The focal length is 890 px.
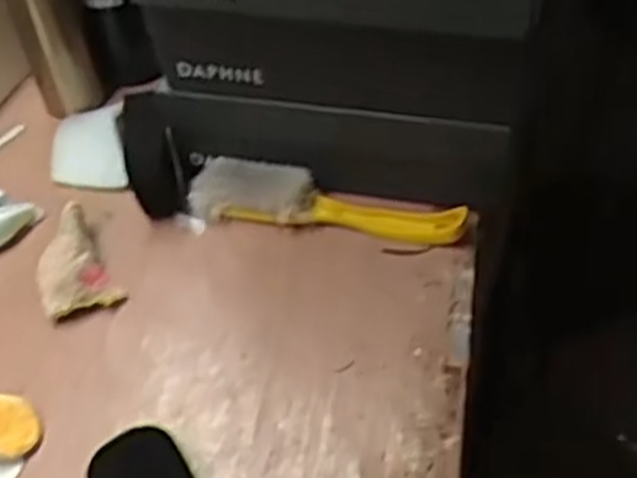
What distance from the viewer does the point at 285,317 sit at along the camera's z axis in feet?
2.180

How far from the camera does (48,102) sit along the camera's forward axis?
0.872m

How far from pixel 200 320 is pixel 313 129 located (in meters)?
0.182

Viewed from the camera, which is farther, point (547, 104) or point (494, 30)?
point (547, 104)

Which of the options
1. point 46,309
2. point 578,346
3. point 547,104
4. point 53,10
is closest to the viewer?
point 46,309

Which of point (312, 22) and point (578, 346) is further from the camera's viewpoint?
point (578, 346)

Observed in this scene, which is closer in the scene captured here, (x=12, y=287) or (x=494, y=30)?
(x=494, y=30)

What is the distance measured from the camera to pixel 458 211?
0.707 metres

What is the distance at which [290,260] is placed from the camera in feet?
2.300

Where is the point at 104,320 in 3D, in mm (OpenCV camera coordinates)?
(-166, 63, 691)

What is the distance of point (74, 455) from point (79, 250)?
0.553 feet

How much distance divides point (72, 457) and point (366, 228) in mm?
284

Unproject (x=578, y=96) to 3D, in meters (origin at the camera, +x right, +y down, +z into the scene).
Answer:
(0.301, -0.165, 1.020)

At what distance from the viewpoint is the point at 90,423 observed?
0.636m

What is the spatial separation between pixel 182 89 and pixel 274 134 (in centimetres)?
8.3

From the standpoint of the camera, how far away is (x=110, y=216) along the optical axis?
0.769 meters

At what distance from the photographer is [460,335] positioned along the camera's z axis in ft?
2.164

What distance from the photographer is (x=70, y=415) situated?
637 mm

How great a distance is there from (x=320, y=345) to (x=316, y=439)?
0.248ft

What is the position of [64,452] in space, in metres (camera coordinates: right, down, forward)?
(-0.176, 0.148, 0.623)

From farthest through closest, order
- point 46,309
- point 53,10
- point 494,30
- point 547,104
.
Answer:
point 547,104 > point 53,10 > point 46,309 > point 494,30

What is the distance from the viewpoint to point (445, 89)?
35.18 inches

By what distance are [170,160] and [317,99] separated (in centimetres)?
14.6
